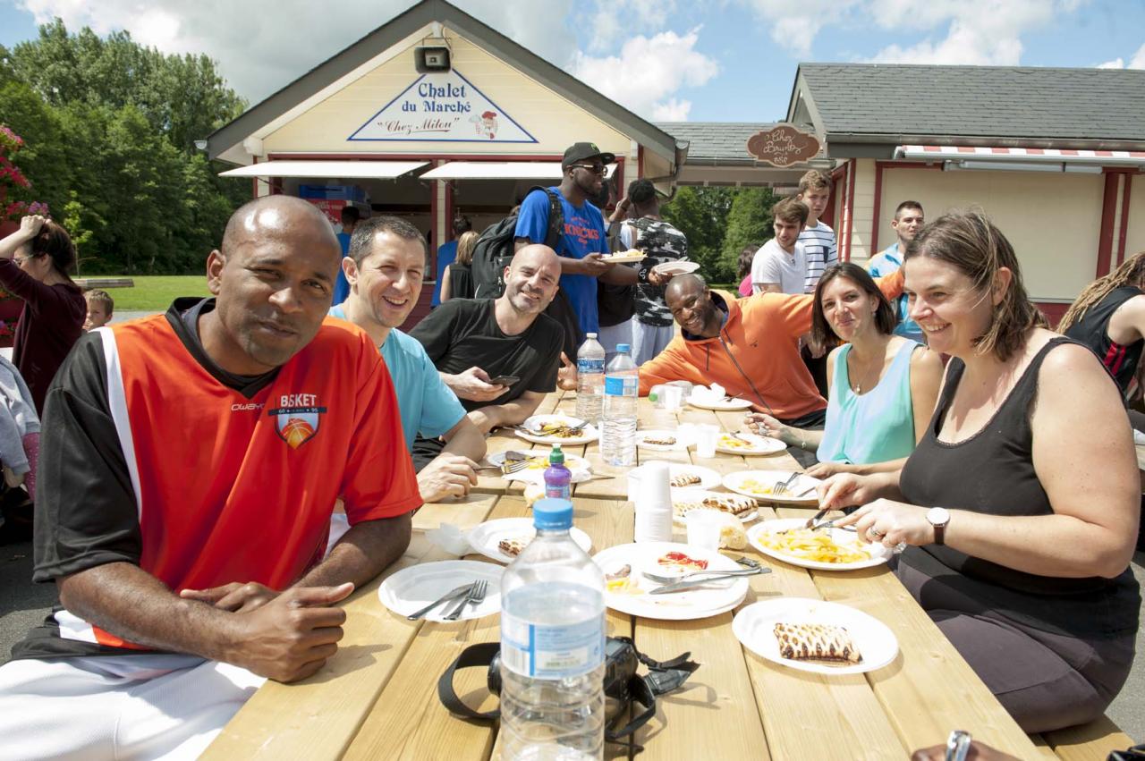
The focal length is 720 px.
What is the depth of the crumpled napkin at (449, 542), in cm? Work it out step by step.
Edge pixels: (426, 531), (473, 551)
Physical size across the line of sight ≈ 13.0 cm
Size in pixels = sqrt((473 - 426)^2 + (551 - 531)^2) = 51 px
Distance = focal length * physical size / size in pixels = 720 * 13.0 / 51 = 183.5 cm
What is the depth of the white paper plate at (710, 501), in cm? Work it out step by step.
Edge pixels: (673, 506), (758, 506)
Physical size across the line of sight ≈ 27.6 cm
Size in pixels = 758 - 673 = 85 px
Distance = focal length * physical size / size in pixels = 720 * 27.6 / 85 = 233.8 cm
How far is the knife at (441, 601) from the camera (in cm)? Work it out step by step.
Edge pixels: (408, 615), (474, 588)
Physical size across the line of sight ≈ 15.6 cm
Size in pixels = sqrt((474 - 408)^2 + (615 - 588)^2) = 71 px
Distance = focal length * physical size / size in pixels = 720 * 15.6 / 71 = 158.2 cm
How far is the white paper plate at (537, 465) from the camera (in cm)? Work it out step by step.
Edge pixels: (484, 467), (590, 468)
Physical size across the line of sight ≈ 38.8 cm
Size in pixels = sqrt((590 - 484)^2 + (468 - 467)^2) = 106 px
Distance = focal length * physical size / size in pixels = 720 * 38.8 / 106 = 263.5 cm
